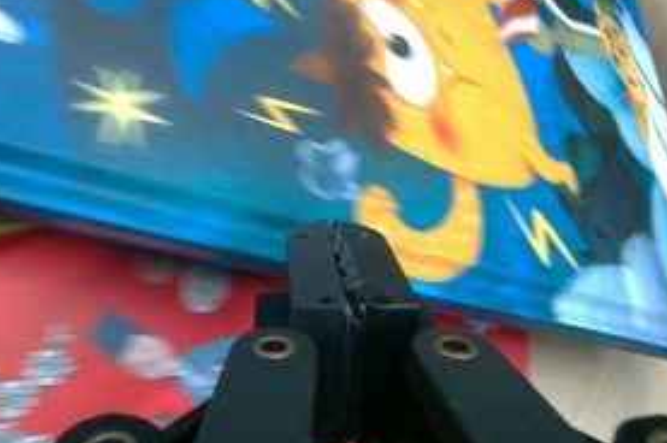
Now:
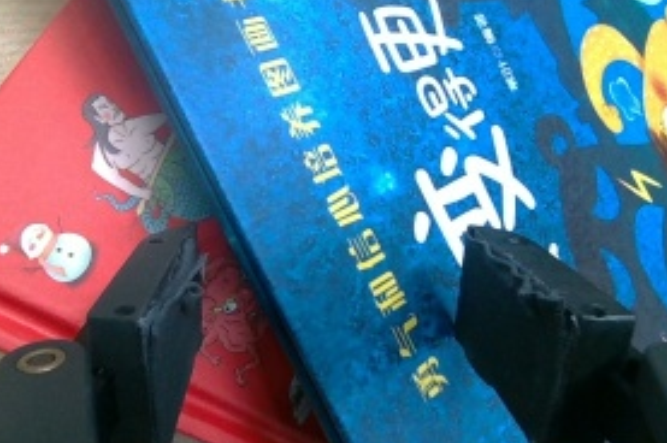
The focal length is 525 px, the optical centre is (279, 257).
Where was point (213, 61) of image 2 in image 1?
out of view
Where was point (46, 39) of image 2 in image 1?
out of view
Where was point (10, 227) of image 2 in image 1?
out of view
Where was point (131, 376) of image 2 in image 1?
on the gripper
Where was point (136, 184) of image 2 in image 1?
out of view
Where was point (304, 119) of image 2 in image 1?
out of view
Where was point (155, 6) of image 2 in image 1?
out of view
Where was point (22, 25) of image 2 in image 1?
out of view
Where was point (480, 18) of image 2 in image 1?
out of view
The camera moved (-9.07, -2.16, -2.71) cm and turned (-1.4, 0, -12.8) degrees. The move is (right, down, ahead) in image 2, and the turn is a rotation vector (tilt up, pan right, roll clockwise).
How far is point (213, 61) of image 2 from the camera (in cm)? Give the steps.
In image 1: out of view, so can't triangulate
Depth by eye ≈ 8.9 cm
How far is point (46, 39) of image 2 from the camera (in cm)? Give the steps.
In image 1: out of view, so can't triangulate
Depth by eye ≈ 10.6 cm
